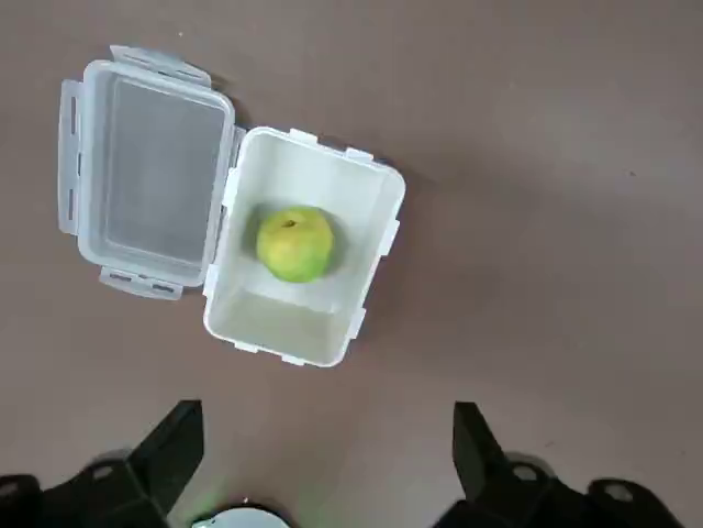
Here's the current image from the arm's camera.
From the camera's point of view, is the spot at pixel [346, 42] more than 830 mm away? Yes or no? no
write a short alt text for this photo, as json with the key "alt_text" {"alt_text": "a green apple-like fruit inside an open white plastic container, seen from above with black gripper parts at the bottom edge"}
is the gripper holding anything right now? no, nothing
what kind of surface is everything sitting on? it's a plain, smooth brownish surface.
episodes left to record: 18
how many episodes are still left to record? there are 18 episodes left to record.
